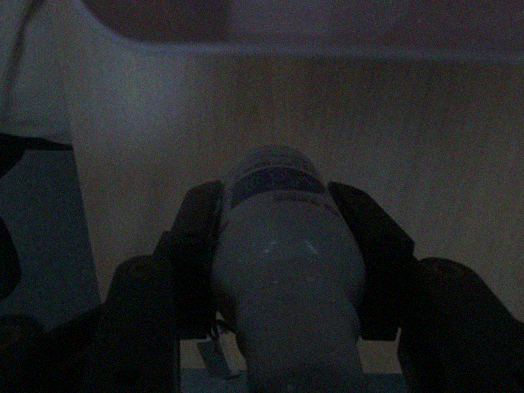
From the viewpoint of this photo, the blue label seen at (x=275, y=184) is eighty-five millimetres away.
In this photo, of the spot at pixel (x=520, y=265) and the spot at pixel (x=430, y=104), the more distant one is the spot at pixel (x=520, y=265).
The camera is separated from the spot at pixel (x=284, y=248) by seventy millimetres.
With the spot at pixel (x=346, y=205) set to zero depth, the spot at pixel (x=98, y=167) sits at one hundred fifty-four millimetres.
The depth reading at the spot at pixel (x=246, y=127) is two hundred forty-one millimetres.
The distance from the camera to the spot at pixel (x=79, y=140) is two hundred thirty-nine millimetres.
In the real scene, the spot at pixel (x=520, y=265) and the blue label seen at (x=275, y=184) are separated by three hundred three millimetres, point to point.
